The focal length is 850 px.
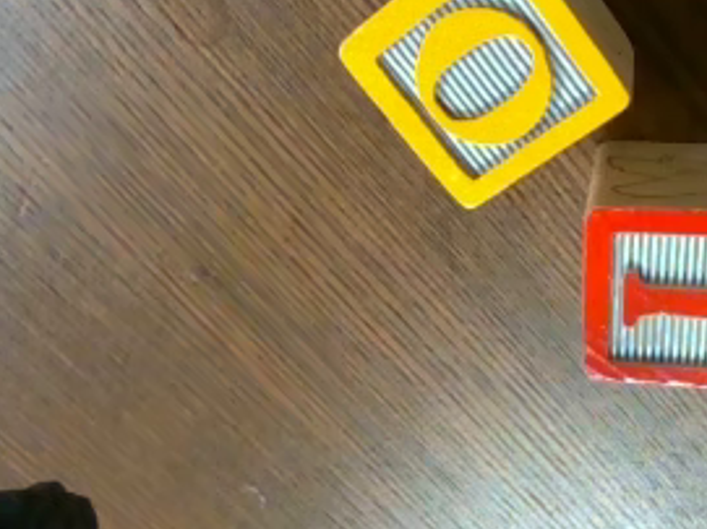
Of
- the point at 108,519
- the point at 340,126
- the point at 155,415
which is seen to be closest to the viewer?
the point at 108,519

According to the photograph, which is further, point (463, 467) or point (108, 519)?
point (463, 467)

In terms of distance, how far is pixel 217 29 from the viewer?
0.519 feet

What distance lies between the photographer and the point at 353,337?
179mm

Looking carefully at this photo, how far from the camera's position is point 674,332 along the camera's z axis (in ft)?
0.403

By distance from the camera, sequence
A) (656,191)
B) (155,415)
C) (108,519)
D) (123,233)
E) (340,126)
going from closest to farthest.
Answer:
(108,519) → (656,191) → (340,126) → (123,233) → (155,415)

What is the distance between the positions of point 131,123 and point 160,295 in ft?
0.125

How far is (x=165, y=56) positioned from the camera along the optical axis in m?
0.164

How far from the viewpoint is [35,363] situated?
0.210 meters

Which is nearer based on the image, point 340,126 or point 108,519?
point 108,519

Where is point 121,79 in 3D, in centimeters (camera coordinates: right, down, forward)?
(-4.3, -3.5, 16.9)

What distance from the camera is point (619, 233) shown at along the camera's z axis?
0.389 feet

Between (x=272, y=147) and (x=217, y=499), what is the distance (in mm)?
93

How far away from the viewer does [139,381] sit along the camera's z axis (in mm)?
203

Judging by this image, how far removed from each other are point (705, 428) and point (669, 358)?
0.156 ft

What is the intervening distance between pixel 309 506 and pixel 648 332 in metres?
0.108

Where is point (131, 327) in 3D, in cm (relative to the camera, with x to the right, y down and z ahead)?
(-4.7, 1.3, 19.6)

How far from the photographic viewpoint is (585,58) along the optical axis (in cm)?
10.9

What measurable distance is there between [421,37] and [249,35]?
51 millimetres

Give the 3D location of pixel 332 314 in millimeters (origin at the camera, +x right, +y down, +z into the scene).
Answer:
(-3, 10, 178)

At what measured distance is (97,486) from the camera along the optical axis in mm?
223

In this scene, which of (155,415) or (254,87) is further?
(155,415)
